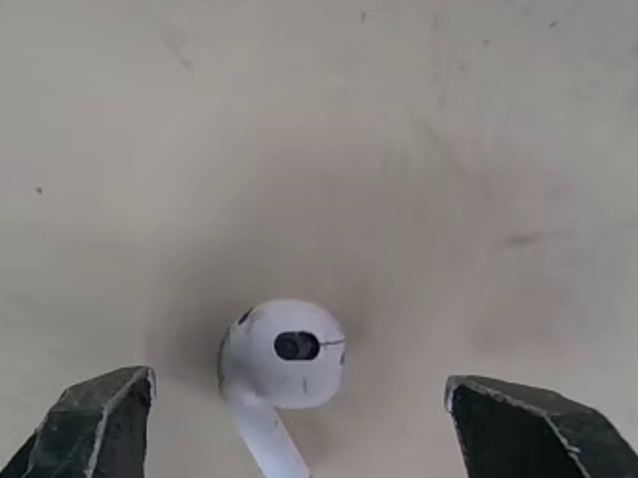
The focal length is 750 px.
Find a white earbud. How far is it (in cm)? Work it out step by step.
Pixel: (282, 351)
Opposite edges: (253, 453), (300, 302)
Apparent size = sqrt((300 - 253)^2 + (453 - 302)^2) = 158 px
True size ≈ 2.4 cm
Depth = focal length * true size / apparent size = 750 * 2.4 / 158 = 11.4 cm
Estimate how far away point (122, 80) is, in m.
0.10
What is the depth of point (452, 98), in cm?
10.1
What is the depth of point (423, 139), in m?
0.10
